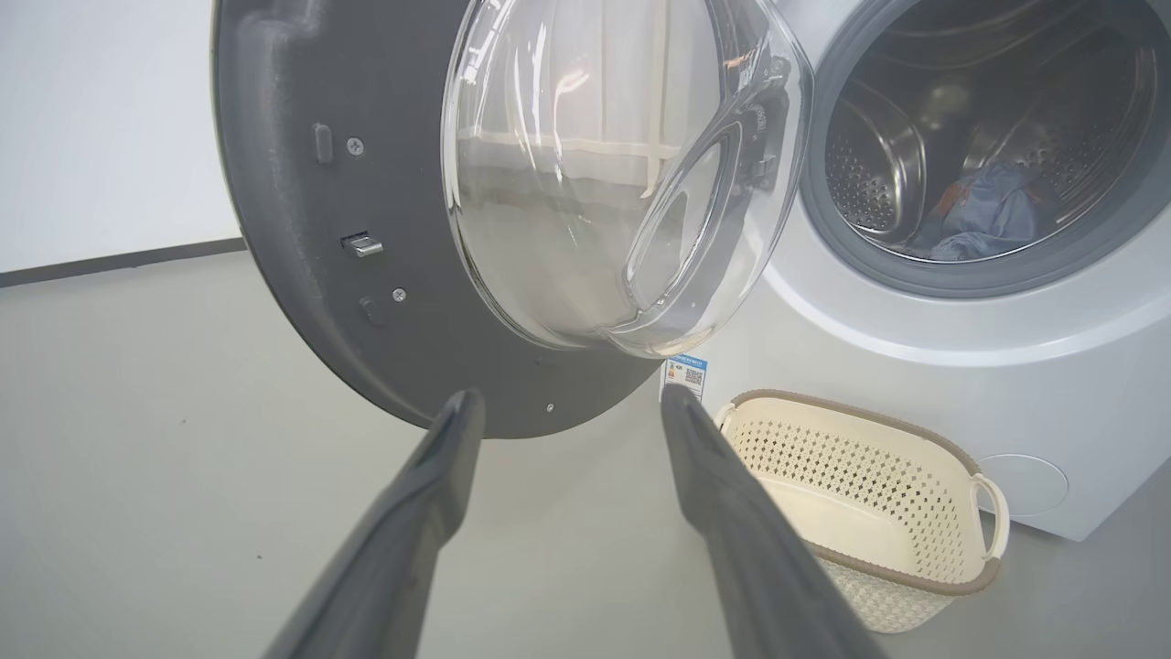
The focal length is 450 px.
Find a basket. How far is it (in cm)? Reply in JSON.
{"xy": [872, 483], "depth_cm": 56.4}
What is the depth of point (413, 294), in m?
0.23
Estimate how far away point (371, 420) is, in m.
0.76
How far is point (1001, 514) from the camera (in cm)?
41.8
